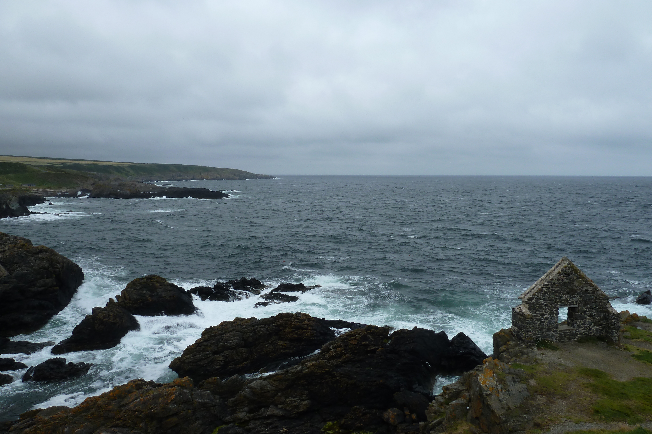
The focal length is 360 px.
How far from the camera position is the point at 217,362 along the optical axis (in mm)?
19984

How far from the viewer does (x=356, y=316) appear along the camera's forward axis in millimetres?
27141

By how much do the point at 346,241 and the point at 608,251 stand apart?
114 feet

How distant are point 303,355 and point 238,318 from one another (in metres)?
5.15

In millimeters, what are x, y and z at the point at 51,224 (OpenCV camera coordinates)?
(-47447, 1353, 61656)

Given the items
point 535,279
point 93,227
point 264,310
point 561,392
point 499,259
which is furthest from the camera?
point 93,227

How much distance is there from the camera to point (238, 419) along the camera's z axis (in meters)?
15.3

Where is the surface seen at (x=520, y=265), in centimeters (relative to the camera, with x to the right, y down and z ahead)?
(2212, 554, 4066)

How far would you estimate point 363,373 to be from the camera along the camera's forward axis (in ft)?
59.3

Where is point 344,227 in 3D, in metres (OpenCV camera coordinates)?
(3.45, 2.06, 68.31)

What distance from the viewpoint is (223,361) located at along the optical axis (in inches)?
789

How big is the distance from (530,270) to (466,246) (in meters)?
12.9

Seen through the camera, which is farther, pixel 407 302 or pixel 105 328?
pixel 407 302

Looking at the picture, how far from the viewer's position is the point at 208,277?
3706cm

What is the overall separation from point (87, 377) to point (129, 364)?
211cm

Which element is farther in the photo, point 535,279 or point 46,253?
point 535,279

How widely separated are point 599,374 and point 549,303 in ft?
10.3

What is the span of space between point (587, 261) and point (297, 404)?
40.6 m

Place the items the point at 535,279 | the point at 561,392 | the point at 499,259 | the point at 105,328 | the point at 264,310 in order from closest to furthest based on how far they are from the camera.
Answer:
the point at 561,392, the point at 105,328, the point at 264,310, the point at 535,279, the point at 499,259

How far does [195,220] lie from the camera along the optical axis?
7444 cm

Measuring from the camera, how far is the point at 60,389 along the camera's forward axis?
18.9 meters

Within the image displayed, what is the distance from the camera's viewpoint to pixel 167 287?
2791 centimetres
